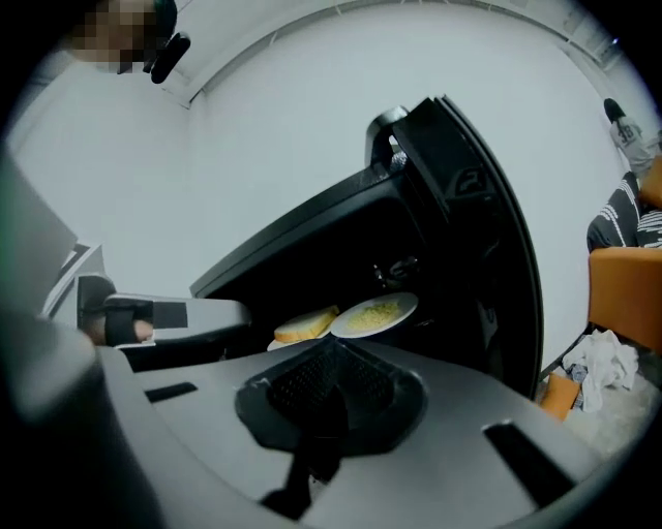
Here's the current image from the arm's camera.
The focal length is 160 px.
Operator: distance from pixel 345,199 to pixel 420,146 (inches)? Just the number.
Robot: 3.1
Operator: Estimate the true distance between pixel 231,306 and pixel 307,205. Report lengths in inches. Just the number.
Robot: 4.7
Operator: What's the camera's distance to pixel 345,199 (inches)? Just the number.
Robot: 5.6
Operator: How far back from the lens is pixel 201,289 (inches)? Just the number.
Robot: 8.3
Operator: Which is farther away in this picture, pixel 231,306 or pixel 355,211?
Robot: pixel 355,211
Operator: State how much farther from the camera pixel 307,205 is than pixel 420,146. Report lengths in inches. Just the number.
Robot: 2.9
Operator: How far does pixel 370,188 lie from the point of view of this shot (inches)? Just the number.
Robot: 5.3
